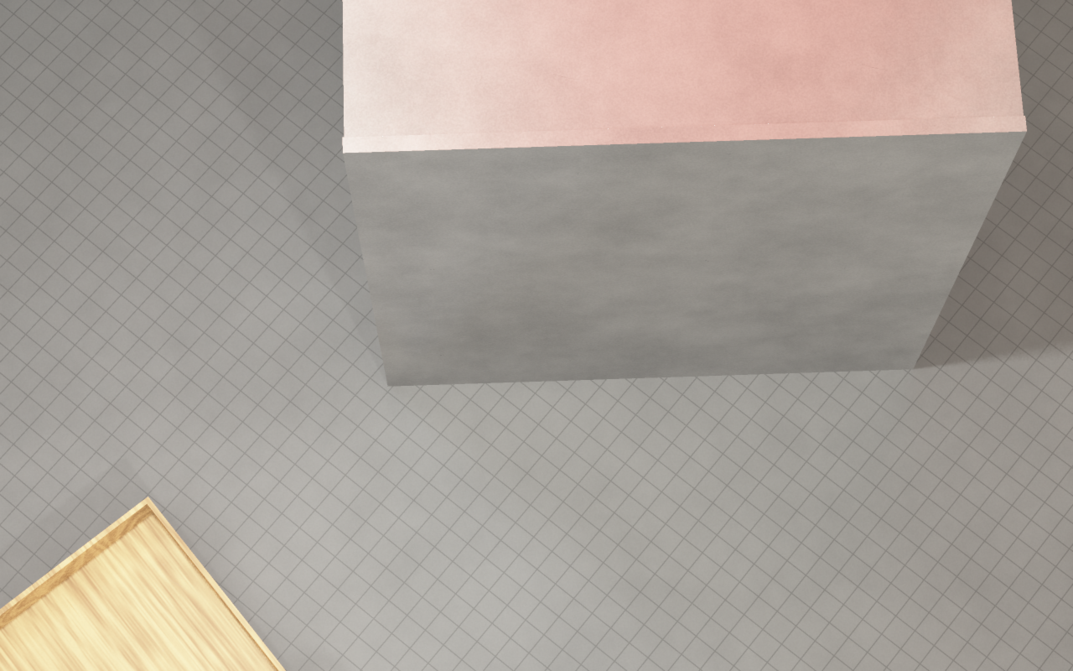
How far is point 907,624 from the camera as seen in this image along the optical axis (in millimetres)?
1143

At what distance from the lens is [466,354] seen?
1.137 m

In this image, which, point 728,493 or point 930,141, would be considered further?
point 728,493

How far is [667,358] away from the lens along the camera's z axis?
3.783 ft

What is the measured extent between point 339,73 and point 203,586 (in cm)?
27.0

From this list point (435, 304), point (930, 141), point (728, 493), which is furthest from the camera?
point (728, 493)

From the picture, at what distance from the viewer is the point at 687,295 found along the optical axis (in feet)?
3.508

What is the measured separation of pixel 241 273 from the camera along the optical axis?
119.8 cm

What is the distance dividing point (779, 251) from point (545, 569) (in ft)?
0.715

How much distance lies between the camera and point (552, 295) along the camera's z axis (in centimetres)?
106.3

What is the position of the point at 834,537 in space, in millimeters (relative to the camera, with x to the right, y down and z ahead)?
(141, 95, 1156)

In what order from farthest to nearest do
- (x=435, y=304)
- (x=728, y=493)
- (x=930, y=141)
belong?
(x=728, y=493)
(x=435, y=304)
(x=930, y=141)

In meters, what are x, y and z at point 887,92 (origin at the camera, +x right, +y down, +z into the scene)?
(0.131, -0.090, 0.913)

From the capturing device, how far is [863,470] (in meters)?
1.166

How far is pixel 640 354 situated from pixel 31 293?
0.984 feet

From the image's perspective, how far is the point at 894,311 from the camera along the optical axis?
43.28 inches

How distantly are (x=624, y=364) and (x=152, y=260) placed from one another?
23.9 cm

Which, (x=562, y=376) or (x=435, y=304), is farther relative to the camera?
(x=562, y=376)

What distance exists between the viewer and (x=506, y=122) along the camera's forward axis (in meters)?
0.909

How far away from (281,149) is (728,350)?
249 millimetres

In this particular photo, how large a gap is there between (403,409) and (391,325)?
9.1 cm

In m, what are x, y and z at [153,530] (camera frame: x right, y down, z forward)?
(-0.180, 0.092, 1.154)
